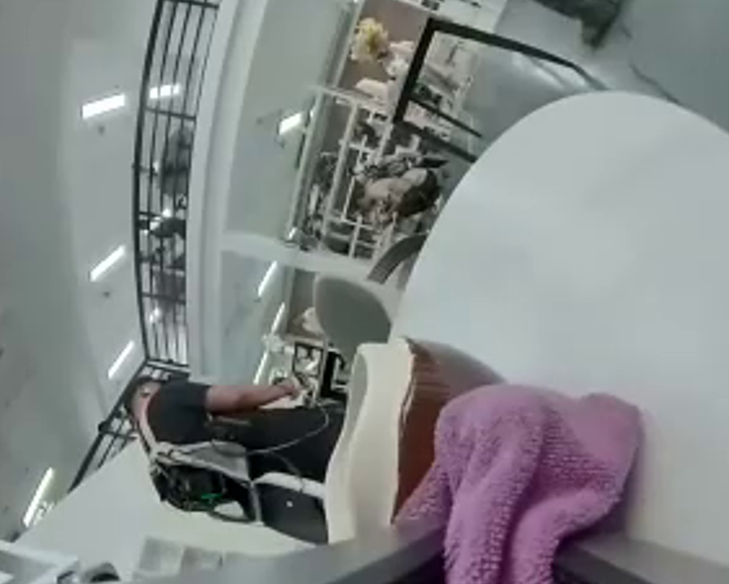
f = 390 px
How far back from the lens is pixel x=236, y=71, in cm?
about 434 cm
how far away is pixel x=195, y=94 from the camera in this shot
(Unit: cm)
about 481 cm
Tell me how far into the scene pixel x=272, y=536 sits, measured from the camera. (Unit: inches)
about 116 in
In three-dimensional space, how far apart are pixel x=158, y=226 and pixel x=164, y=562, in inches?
about 175 in
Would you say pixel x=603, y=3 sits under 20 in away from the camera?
nope
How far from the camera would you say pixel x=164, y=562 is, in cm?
about 265 cm
